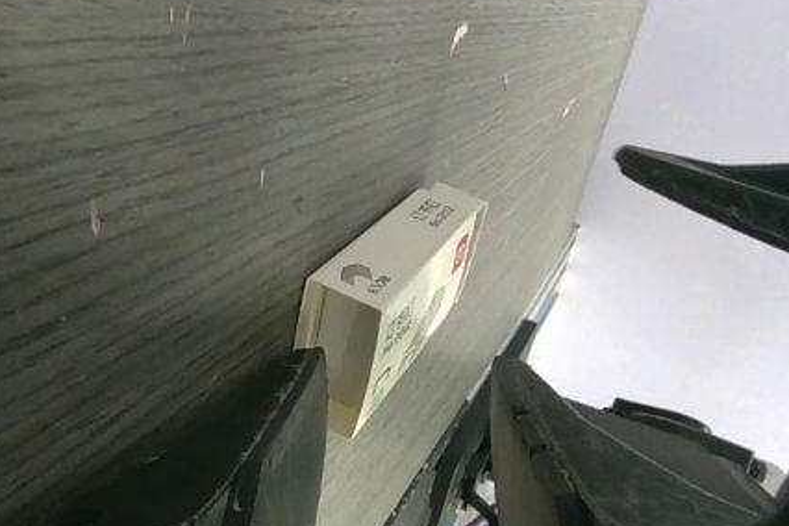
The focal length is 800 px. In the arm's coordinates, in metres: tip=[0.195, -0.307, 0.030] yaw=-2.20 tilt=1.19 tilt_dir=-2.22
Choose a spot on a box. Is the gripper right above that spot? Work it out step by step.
Box: pixel (382, 295)
Going straight down, the gripper lands at: (378, 361)
Offset right in the picture ~ 0.006 m
Offset up in the picture ~ 0.013 m
Picture right, in the arm's axes = (cos(yaw), sin(yaw)) = (cos(-2.20), sin(-2.20)) = (-0.589, -0.808)
Picture up, in the arm's axes = (-sin(yaw), cos(yaw)) = (0.808, -0.589)
Move = offset right * picture right + offset up * picture up = 0.006 * (-0.589, -0.808) + 0.013 * (0.808, -0.589) = (0.007, -0.013) m
New position = tip + move = (0.195, -0.307) + (0.007, -0.013) = (0.202, -0.320) m
Distance to move = sqrt(0.007**2 + (-0.013)**2) = 0.015 m
Lined up (within 0.02 m)? 0.015 < 0.02, so yes
